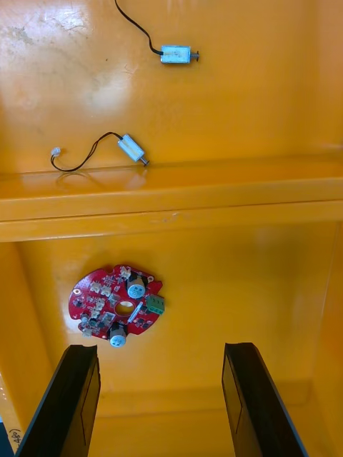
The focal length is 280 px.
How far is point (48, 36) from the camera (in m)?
0.203
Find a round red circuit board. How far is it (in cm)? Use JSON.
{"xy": [118, 302], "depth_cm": 27.1}
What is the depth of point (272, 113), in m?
0.225
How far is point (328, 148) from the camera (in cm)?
23.5
